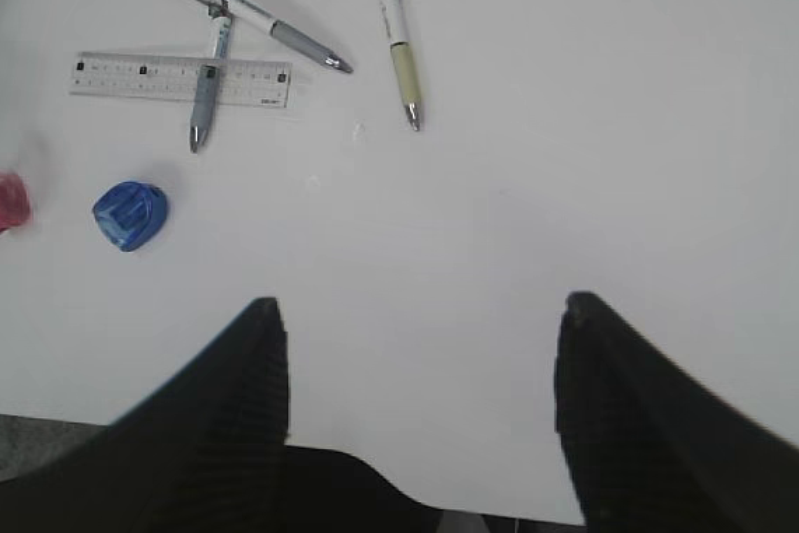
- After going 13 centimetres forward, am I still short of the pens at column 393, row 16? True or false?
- True
